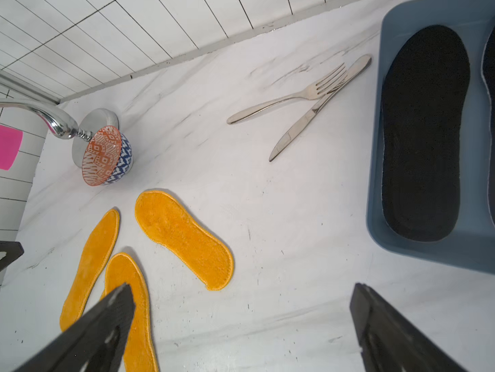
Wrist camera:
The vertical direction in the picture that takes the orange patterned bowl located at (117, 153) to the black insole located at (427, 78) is up.
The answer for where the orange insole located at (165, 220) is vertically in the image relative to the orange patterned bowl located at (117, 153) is down.
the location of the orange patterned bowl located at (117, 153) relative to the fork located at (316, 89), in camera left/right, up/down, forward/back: 35 centimetres left, 8 centimetres down and 10 centimetres forward
